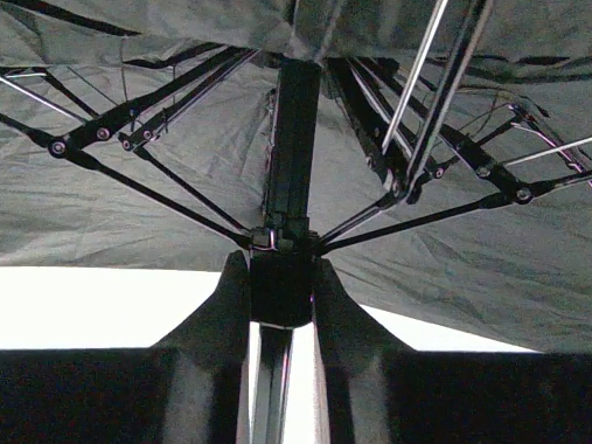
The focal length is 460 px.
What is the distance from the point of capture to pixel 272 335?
0.425ft

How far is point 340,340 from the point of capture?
0.270 feet

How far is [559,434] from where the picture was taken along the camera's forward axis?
0.031 metres

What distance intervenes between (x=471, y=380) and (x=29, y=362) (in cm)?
3.3

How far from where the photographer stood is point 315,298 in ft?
0.352

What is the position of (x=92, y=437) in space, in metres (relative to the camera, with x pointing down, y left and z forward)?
(0.015, 0.014, 0.032)

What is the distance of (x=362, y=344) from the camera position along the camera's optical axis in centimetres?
8.1

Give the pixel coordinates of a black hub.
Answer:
(281, 282)

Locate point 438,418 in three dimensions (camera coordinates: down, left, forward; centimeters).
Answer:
(1.4, -1.0, 3.2)

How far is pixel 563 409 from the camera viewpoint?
3.2cm

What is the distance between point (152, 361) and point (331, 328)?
0.054m

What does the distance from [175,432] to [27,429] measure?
1.9cm

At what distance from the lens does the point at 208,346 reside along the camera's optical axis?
80 mm

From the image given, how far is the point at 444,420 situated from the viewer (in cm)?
3.2
